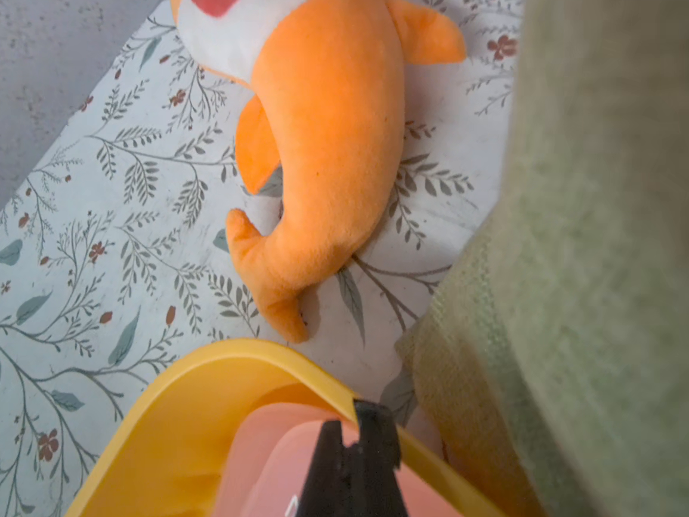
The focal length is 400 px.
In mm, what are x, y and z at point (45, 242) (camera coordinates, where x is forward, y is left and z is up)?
(294, 219, 12)

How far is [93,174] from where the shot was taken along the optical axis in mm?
297

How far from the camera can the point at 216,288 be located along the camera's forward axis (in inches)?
8.88

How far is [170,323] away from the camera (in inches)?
9.07

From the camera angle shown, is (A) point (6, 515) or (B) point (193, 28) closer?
(B) point (193, 28)

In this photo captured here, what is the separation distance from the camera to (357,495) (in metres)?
0.076

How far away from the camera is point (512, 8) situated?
0.208 meters

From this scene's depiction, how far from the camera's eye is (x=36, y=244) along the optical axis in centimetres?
29.8

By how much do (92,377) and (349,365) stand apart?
0.158 m

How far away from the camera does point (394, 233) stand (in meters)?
0.197

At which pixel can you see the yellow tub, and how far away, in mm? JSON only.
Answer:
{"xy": [154, 457], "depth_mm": 150}

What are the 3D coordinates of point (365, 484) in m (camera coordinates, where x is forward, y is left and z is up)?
(0.079, -0.004, -0.039)

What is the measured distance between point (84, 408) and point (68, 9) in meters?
0.338

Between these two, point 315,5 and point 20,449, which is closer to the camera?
point 315,5

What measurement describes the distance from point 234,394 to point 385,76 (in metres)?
0.132

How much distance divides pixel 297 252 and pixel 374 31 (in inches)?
3.70

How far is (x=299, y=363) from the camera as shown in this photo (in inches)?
4.81

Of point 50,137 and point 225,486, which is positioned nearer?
point 225,486
